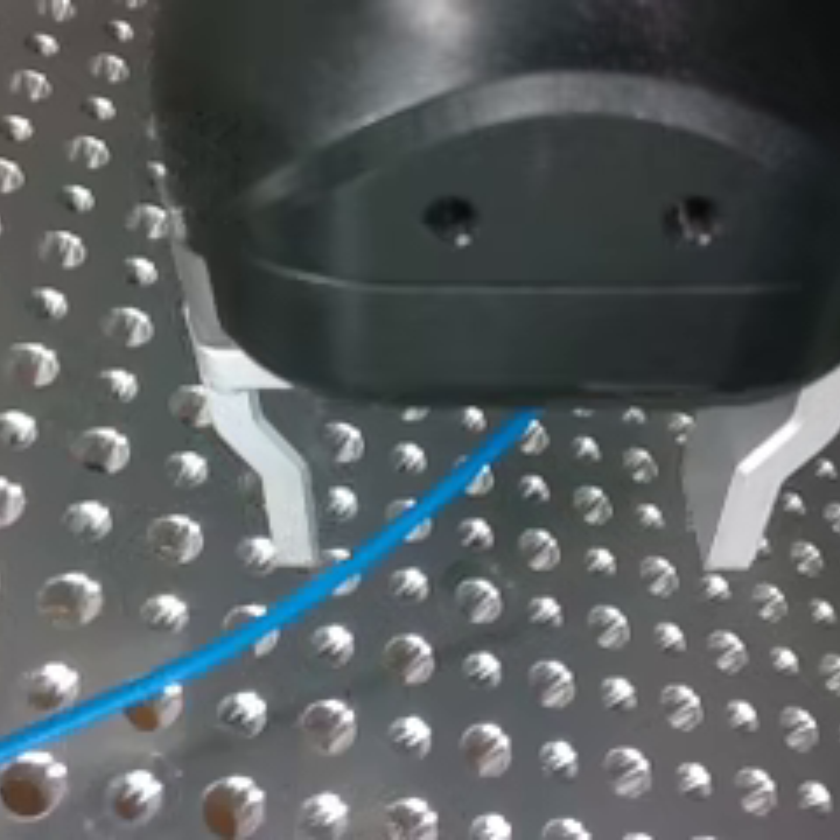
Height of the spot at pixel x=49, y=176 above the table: 0 cm
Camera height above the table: 15 cm
